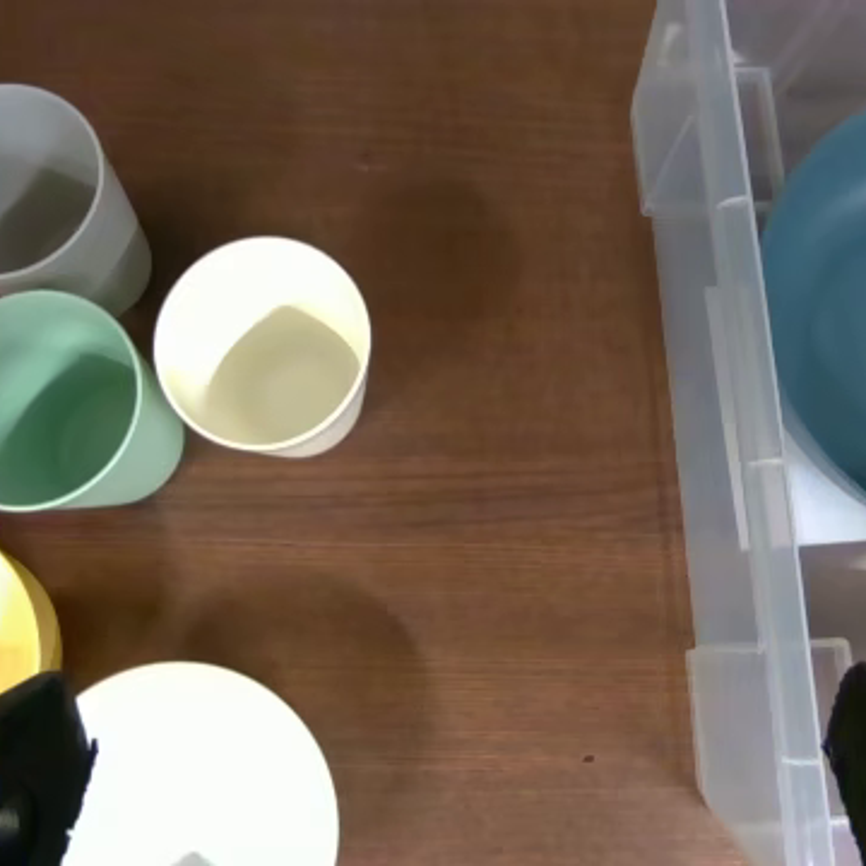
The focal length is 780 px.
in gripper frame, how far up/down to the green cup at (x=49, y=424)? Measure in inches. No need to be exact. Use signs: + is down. 3
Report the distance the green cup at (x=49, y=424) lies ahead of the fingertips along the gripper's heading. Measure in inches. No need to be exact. 9
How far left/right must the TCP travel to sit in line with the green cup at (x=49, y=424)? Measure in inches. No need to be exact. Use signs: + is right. -7
